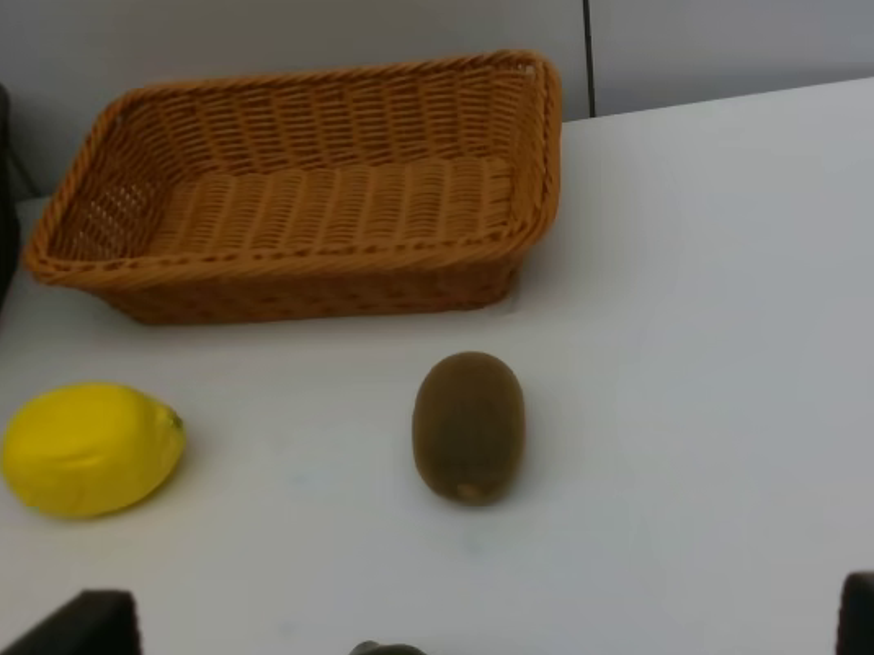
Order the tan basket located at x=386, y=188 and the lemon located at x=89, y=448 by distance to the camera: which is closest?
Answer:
The lemon.
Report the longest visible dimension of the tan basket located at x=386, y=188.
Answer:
29.2 centimetres.
